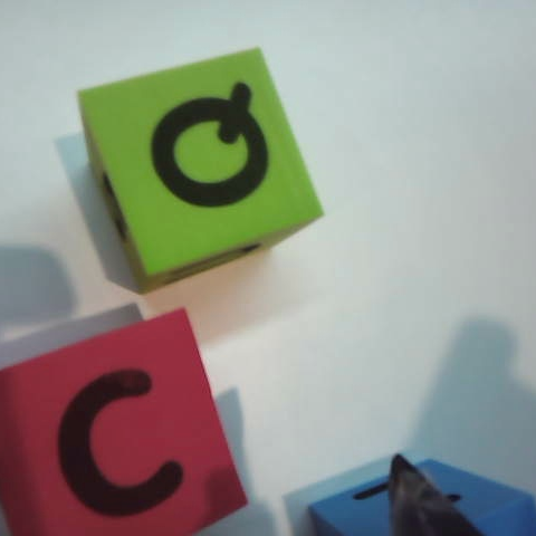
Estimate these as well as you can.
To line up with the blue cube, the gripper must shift right.
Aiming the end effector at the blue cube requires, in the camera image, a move down.
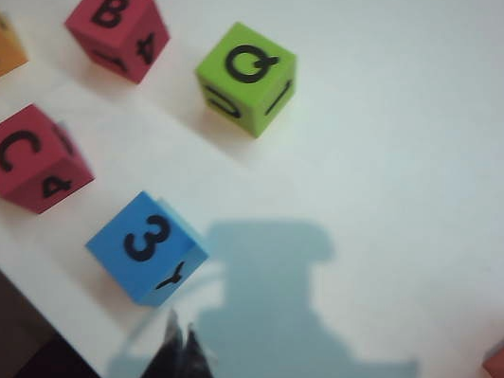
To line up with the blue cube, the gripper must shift left.
